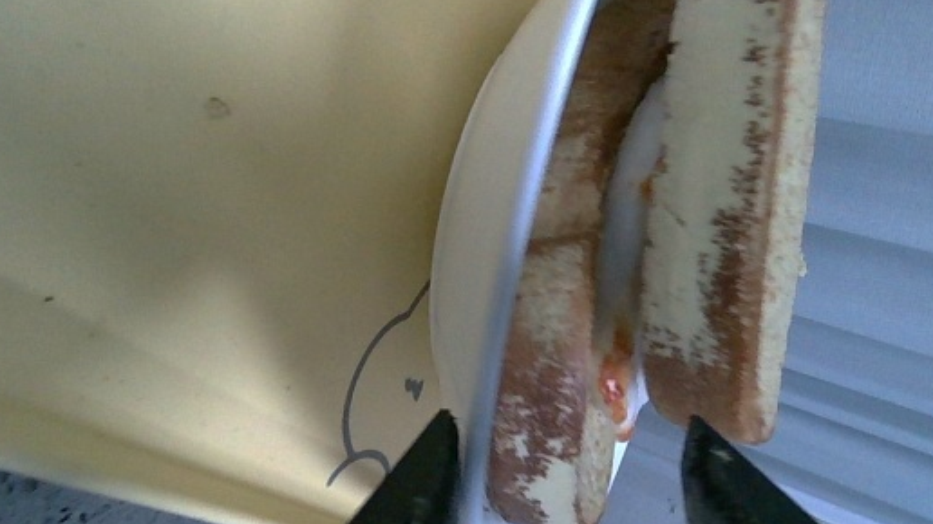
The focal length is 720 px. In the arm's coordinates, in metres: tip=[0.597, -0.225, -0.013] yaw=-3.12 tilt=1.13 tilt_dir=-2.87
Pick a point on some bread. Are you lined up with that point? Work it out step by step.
Bread: at (724, 232)
Spot straight below the gripper: (557, 435)
Error right in the picture: about 0.014 m
Error up in the picture: about 0.030 m
Picture right, in the arm's axes = (cos(yaw), sin(yaw)) = (cos(-3.12), sin(-3.12)) = (-1.000, -0.022)
Picture up, in the arm's axes = (-sin(yaw), cos(yaw)) = (0.022, -1.000)
Move = error right * picture right + error up * picture up = 0.014 * (-1.000, -0.022) + 0.030 * (0.022, -1.000) = (-0.013, -0.030) m
Goal = tip + move = (0.597, -0.225) + (-0.013, -0.030) = (0.584, -0.255) m
Distance to move = sqrt((-0.013)^2 + (-0.030)^2) = 0.033 m
Lined up (within 0.02 m)? 0.033 >= 0.02, so no
